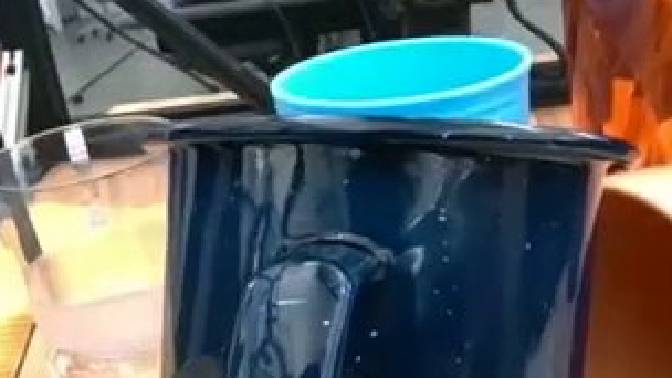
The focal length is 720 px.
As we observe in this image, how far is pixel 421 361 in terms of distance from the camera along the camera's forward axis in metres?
0.11

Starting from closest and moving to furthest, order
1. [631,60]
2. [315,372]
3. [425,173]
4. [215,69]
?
[315,372]
[425,173]
[631,60]
[215,69]

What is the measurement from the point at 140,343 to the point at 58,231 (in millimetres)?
50

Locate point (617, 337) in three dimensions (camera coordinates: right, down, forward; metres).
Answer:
(0.081, 0.044, 0.223)

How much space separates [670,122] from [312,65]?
4.85 inches

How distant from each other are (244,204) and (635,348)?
0.15m

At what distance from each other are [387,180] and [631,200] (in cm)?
10.5

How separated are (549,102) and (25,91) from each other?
45.5 centimetres

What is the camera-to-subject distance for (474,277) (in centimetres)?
11.2

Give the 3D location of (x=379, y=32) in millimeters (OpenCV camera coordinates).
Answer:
(51, -204, 994)

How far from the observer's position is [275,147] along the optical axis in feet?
0.36

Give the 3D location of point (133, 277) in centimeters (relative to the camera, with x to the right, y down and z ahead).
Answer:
(-7.2, 3.1, 24.9)

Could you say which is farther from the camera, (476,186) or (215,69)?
(215,69)

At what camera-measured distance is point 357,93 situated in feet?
0.96

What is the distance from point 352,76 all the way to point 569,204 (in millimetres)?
181

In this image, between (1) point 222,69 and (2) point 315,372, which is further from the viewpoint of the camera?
(1) point 222,69

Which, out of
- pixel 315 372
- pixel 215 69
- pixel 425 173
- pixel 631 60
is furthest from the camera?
pixel 215 69

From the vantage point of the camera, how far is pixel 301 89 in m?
0.28

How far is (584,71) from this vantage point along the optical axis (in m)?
0.27

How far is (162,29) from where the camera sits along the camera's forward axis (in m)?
0.62

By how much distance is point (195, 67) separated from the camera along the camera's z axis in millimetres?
634

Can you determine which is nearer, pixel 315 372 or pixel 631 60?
pixel 315 372

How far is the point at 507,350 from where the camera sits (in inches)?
4.55
